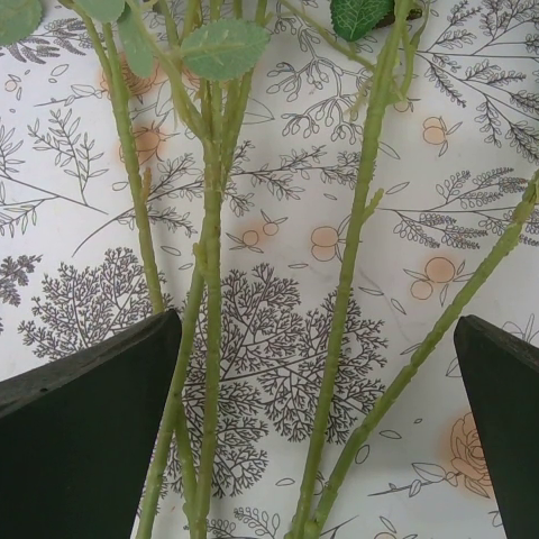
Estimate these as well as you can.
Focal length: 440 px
How far must I translate sideways so my jaws align with the green leaf at pixel (x=220, y=51) in centimetres? A rough figure will do.
left 3
Tell me which way, left or right, the TCP should go for the stem at pixel (x=387, y=56).
right
Along the approach axis, how far is the stem at pixel (x=387, y=56) ahead of the jaws in centimetres? A rough figure will do. Leave out the unit.
10
